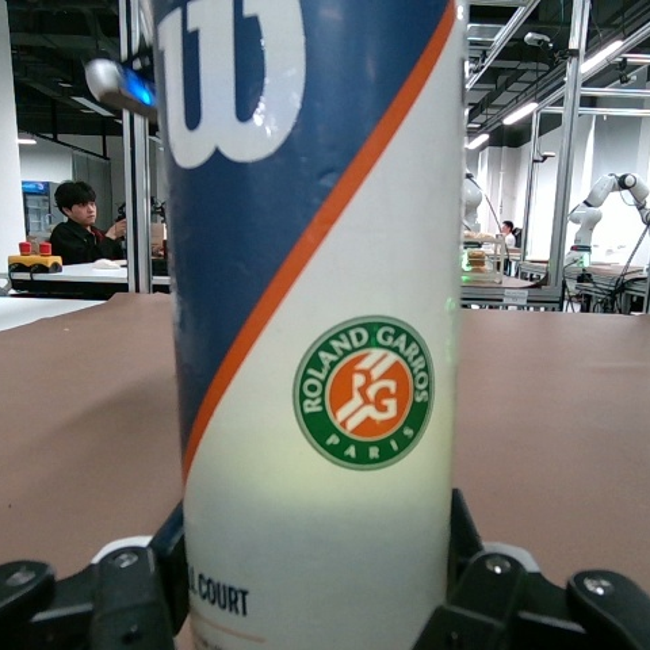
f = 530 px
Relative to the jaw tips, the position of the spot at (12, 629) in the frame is lower.
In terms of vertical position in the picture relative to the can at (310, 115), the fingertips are further down.
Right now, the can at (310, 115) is 0.125 meters from the gripper tips.
